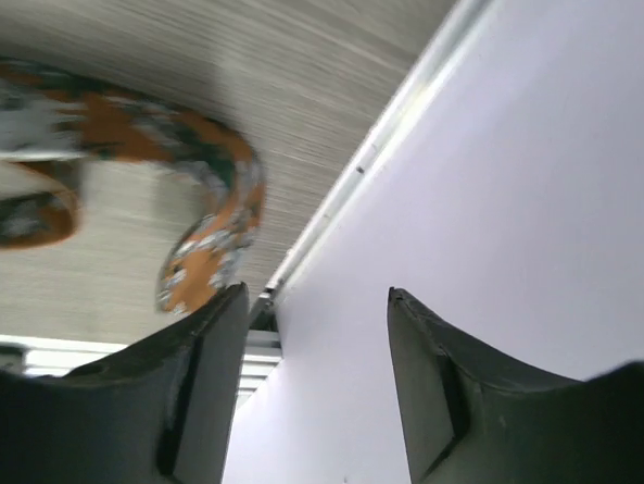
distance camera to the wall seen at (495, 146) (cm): 21.8
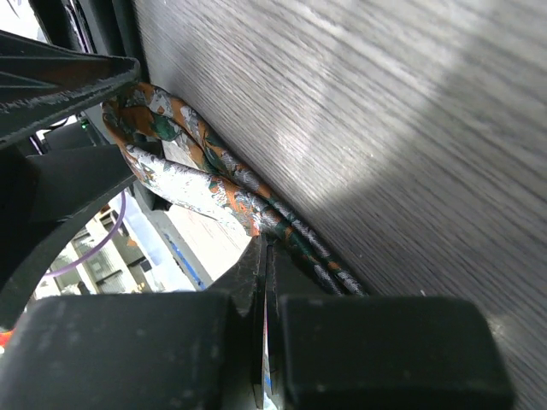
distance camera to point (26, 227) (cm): 16.8
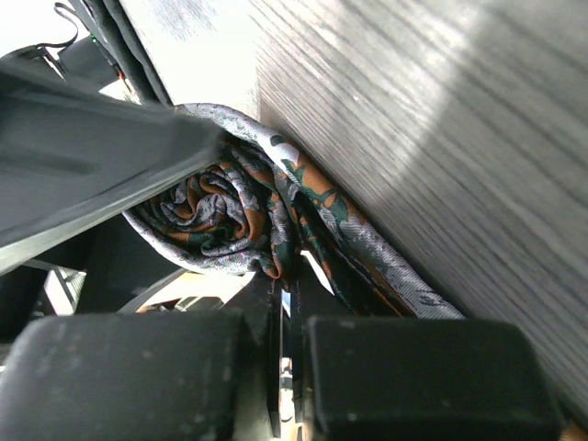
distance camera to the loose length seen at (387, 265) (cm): 8.6
